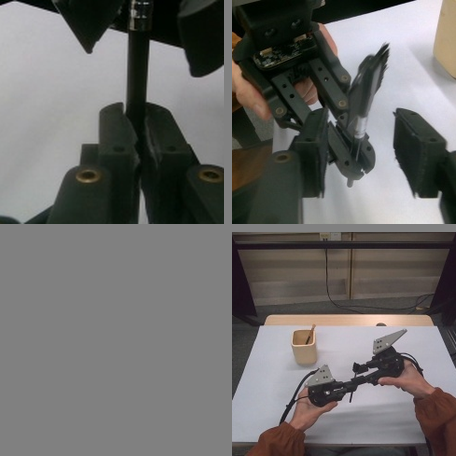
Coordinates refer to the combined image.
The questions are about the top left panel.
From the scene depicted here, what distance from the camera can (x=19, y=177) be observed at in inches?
9.11

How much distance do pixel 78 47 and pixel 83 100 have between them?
0.137 m

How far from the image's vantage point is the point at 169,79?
399 millimetres

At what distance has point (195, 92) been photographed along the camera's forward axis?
0.381 m

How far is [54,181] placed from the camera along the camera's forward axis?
234 mm

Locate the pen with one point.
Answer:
(138,75)

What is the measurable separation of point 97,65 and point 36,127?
15.2 centimetres

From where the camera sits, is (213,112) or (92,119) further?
(213,112)

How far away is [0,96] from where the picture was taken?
1.032ft

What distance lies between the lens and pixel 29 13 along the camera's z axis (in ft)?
1.722

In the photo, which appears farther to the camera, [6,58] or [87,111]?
[6,58]

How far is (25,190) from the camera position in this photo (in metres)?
0.223

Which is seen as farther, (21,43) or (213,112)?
(21,43)

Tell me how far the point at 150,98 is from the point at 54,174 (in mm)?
158

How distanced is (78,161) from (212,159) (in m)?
0.125

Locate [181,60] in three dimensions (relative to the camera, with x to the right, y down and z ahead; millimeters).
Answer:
(104, -78, 451)

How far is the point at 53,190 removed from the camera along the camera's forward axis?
0.227m

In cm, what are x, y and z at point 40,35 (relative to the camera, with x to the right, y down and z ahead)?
(-10.9, -11.8, 45.6)
